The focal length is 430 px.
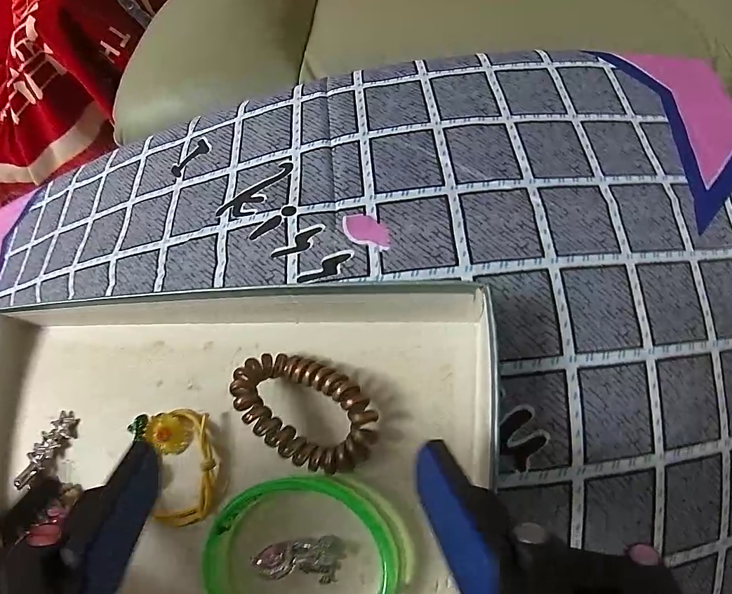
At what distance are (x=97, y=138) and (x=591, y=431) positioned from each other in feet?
2.774

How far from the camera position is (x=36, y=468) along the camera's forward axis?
0.599ft

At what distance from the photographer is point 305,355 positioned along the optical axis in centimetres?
18.1

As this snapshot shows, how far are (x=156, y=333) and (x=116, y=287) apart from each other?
51 mm

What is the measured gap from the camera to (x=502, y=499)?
0.145 m

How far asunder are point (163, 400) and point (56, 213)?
0.210 m

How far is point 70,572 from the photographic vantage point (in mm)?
55

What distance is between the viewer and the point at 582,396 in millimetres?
154

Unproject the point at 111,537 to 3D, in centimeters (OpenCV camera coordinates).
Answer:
(-5.3, 5.1, 7.0)

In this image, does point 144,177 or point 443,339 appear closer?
point 443,339

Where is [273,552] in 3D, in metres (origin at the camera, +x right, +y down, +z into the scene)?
(-0.032, 0.098, 0.142)

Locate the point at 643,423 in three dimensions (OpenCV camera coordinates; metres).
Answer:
(0.115, 0.046, 0.144)

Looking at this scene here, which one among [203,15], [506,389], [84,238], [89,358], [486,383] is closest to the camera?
[486,383]

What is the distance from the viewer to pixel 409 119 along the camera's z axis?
0.222 meters

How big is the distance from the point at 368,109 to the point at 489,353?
0.523 feet

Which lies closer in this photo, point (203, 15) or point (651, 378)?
point (651, 378)

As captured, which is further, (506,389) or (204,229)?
(204,229)

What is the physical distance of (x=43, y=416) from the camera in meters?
0.199

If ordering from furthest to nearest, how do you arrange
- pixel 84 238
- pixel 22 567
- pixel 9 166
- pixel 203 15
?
pixel 9 166 > pixel 203 15 > pixel 84 238 > pixel 22 567

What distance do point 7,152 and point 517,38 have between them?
94.4 cm

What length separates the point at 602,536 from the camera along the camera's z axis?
130 millimetres

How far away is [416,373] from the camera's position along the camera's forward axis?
0.555 ft

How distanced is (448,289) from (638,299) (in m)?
0.094
